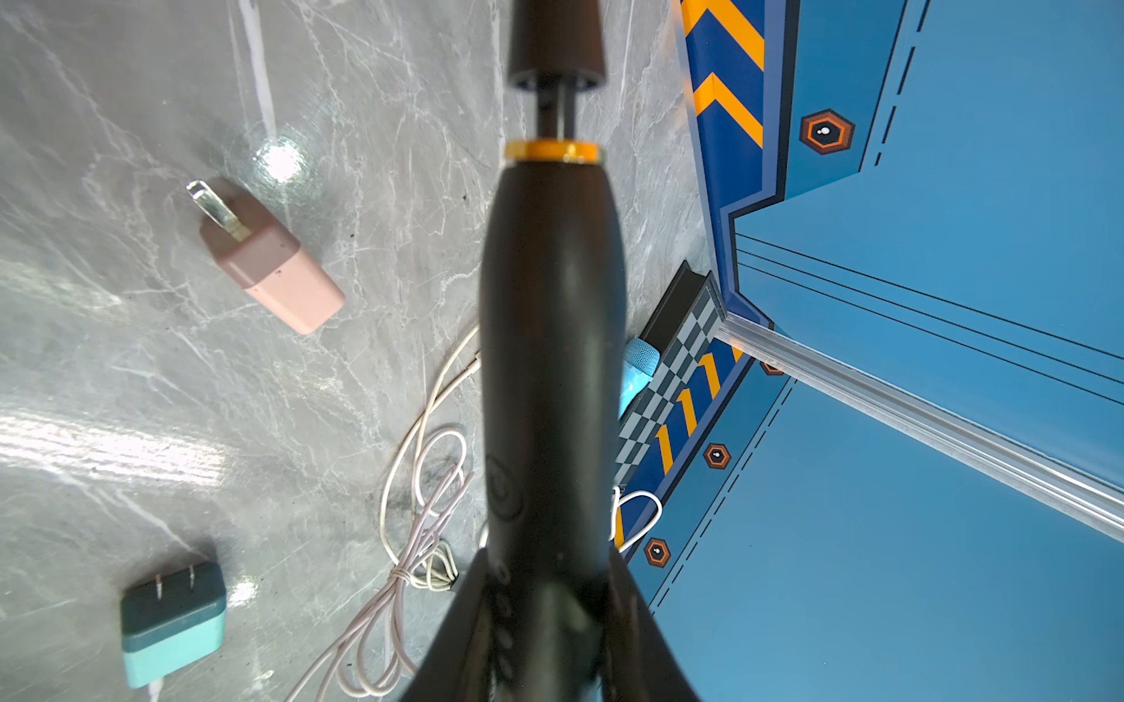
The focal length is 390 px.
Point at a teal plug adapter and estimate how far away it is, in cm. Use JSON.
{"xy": [173, 612], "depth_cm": 20.8}
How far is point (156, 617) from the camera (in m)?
0.204
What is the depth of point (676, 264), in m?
0.505
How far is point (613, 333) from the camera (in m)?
0.060
